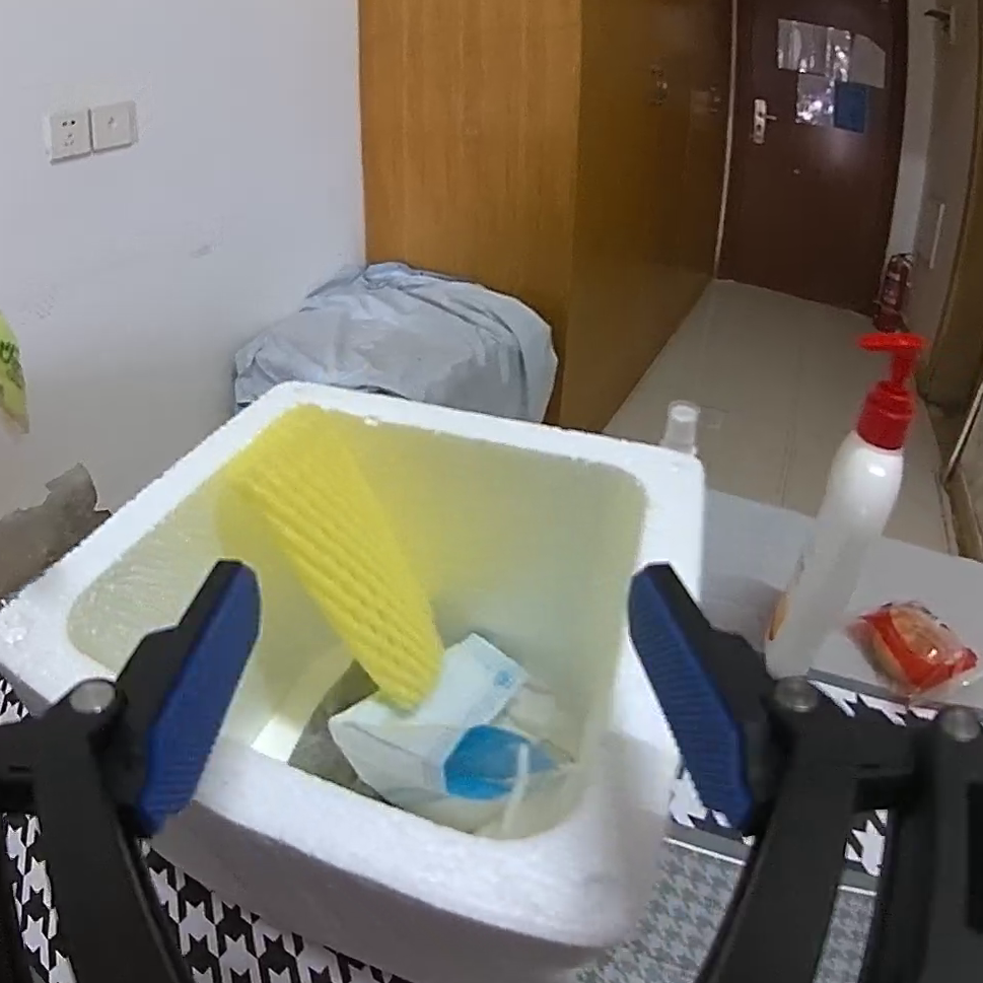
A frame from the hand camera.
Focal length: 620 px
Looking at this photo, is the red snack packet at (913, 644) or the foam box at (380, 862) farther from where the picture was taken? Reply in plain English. the red snack packet
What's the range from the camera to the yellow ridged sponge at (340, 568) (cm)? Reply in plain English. It's roughly 21.3 centimetres from the lens.
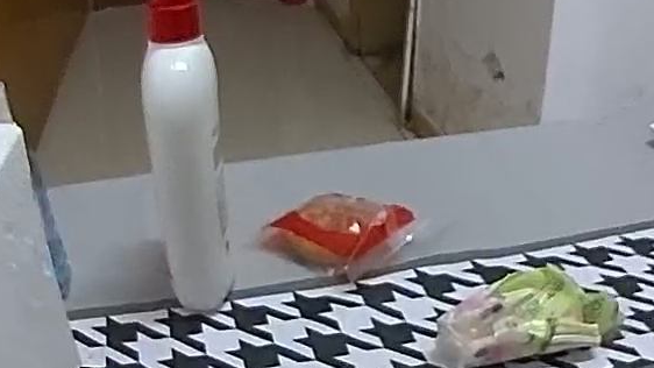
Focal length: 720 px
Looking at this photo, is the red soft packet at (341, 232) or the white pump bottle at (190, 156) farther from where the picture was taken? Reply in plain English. the red soft packet
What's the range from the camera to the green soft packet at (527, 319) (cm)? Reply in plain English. It's roughly 34.7 centimetres from the lens.
